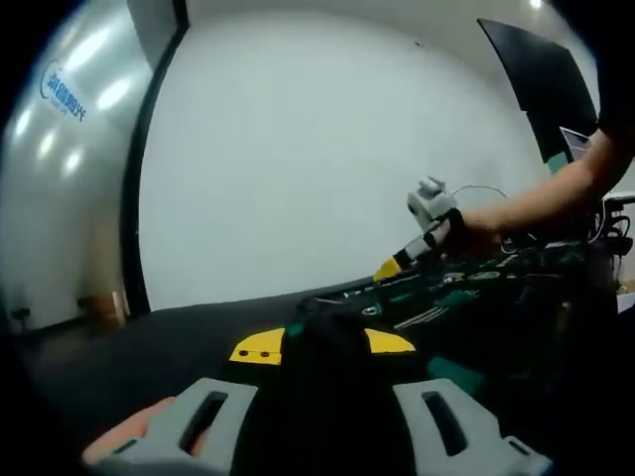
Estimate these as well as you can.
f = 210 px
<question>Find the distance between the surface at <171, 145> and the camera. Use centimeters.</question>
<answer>54.2 centimeters from the camera.</answer>
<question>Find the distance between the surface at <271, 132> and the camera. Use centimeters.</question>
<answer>That's 63.9 centimeters.</answer>
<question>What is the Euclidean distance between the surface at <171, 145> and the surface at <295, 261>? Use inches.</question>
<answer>It comes to 23.7 inches.</answer>
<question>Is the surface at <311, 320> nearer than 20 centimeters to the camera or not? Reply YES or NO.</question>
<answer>NO</answer>
